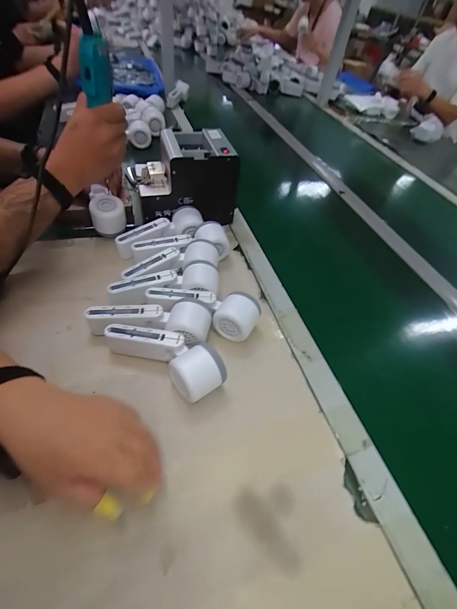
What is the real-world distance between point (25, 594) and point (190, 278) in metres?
0.376

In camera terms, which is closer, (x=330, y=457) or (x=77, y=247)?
(x=330, y=457)

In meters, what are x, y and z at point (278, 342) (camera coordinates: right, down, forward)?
(0.075, 0.057, 0.444)

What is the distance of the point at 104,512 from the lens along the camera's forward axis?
24.9 centimetres

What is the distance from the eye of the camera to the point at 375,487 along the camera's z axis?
1.088 ft

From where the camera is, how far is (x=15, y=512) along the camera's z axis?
28.0cm

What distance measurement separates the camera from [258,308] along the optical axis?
1.425 feet

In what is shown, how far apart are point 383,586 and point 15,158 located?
2.699ft

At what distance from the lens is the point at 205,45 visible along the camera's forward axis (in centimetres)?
148.3

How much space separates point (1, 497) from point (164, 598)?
17.9cm

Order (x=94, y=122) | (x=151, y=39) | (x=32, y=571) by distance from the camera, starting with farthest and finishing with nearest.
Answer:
(x=151, y=39) > (x=94, y=122) > (x=32, y=571)

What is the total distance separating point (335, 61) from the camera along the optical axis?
1096 mm

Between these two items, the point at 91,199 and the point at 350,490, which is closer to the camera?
the point at 350,490

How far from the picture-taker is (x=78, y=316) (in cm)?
43.1

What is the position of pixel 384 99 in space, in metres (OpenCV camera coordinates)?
(0.631, -0.827, 1.187)

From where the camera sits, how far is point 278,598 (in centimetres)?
26.1

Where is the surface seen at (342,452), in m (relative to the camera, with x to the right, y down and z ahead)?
(0.135, 0.176, 0.350)

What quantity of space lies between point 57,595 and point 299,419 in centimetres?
28.3

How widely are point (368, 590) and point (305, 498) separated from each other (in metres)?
0.085

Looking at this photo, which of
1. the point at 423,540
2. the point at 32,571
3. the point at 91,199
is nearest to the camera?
the point at 32,571

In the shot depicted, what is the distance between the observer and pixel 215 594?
26.0 cm

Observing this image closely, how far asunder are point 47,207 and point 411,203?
5.756ft
